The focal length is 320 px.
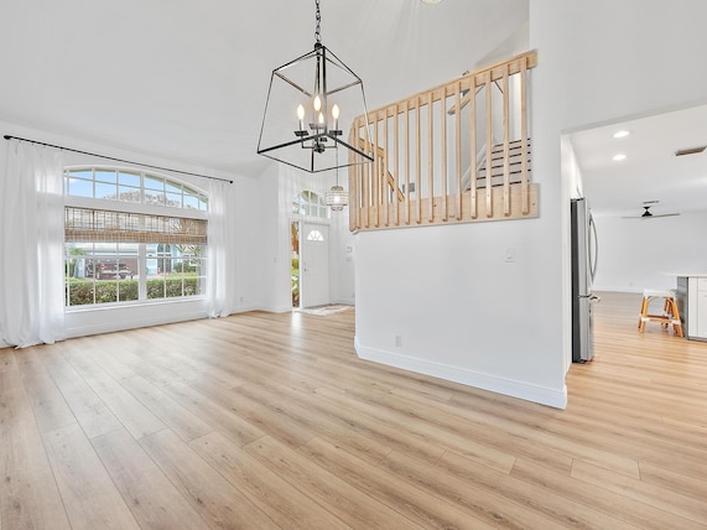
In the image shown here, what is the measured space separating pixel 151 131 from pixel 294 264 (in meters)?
4.35

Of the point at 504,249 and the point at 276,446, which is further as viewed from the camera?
the point at 504,249

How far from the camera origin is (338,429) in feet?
7.22

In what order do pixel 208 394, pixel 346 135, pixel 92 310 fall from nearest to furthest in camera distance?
1. pixel 208 394
2. pixel 92 310
3. pixel 346 135

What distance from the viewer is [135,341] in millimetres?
4506

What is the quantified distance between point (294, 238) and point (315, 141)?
626 cm

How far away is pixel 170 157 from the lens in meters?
5.69

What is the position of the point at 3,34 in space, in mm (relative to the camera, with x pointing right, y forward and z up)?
(-3579, 3084, 2355)

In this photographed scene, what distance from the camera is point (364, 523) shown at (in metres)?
1.41

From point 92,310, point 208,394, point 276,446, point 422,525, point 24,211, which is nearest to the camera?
point 422,525

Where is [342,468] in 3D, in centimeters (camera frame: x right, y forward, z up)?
(-7, 178, -115)

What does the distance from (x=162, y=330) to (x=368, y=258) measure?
12.9 ft

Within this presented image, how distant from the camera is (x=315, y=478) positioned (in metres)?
1.70

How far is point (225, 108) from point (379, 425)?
4957 mm

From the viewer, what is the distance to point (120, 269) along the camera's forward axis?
5311mm

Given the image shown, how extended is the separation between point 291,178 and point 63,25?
4.47 m

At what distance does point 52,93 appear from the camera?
12.5 feet

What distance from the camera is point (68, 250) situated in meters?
4.76

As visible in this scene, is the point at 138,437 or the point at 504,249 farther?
the point at 504,249

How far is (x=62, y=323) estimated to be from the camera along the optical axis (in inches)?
175

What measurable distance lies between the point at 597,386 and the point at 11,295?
6.89 m

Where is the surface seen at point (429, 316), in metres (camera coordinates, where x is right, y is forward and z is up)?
(0.75, 3.23, -0.52)

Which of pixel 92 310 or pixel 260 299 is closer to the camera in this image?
pixel 92 310
